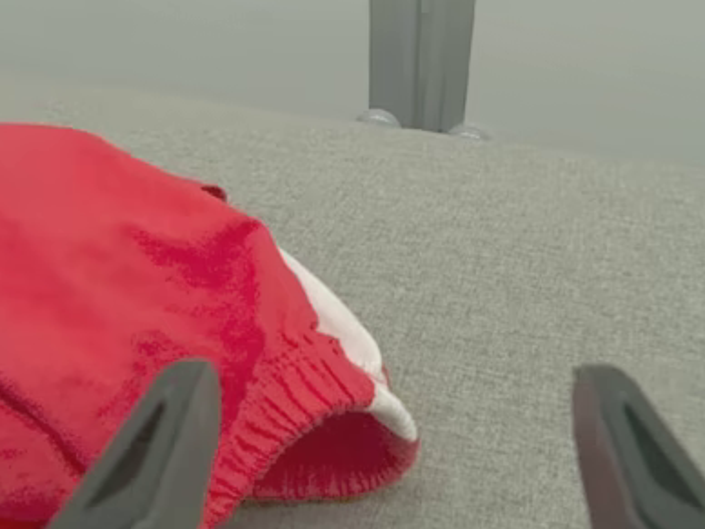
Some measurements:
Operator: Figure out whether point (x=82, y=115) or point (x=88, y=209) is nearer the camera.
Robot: point (x=88, y=209)
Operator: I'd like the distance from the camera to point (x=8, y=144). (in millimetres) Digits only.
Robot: 247
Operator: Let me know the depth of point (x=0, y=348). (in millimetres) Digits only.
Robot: 170
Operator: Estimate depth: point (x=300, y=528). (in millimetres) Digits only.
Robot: 203
